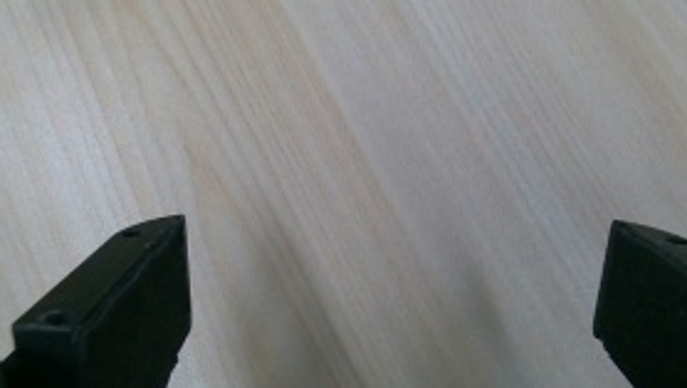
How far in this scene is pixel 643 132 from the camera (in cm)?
14.1

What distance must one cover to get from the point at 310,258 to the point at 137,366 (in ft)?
0.214

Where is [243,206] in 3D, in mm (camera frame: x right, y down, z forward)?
(-26, 3, 138)

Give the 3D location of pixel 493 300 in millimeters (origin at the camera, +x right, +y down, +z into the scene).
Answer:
(37, 26, 133)

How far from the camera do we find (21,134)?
14.2 centimetres

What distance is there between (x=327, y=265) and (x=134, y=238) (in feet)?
0.194

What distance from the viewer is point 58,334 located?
0.197ft

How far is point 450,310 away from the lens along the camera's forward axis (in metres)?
0.132

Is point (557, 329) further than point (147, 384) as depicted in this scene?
Yes

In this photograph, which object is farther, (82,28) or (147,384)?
(82,28)

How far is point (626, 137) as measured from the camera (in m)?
0.141

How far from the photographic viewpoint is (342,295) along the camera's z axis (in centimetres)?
13.3

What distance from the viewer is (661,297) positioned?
0.077 metres

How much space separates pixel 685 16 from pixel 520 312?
0.095 metres

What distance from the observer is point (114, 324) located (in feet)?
0.222

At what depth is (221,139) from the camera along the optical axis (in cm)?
14.2

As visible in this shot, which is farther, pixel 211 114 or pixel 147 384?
pixel 211 114

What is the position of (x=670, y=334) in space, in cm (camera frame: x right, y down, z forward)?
(4.6, 2.0, 7.5)

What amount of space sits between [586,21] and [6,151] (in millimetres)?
160

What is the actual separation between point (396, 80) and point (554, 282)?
0.066 metres

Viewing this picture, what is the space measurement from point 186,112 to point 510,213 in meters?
0.089
